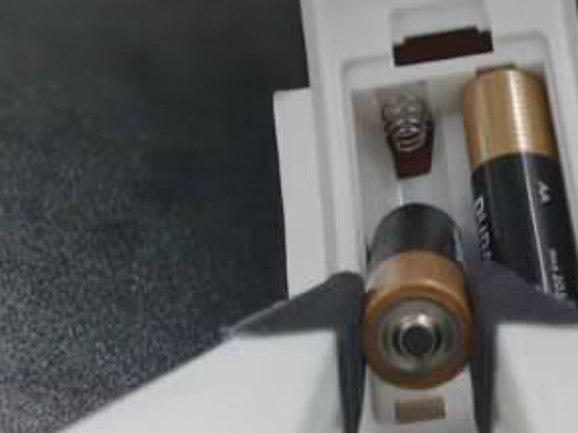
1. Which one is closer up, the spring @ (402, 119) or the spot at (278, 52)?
the spring @ (402, 119)
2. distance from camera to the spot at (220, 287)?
0.214 metres
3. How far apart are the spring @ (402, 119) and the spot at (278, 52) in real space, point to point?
0.042 metres
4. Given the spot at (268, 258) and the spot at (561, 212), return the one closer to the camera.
the spot at (561, 212)
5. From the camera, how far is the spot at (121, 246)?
0.222 metres
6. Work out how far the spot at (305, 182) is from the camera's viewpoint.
0.219 metres
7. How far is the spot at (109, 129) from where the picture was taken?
0.235 metres
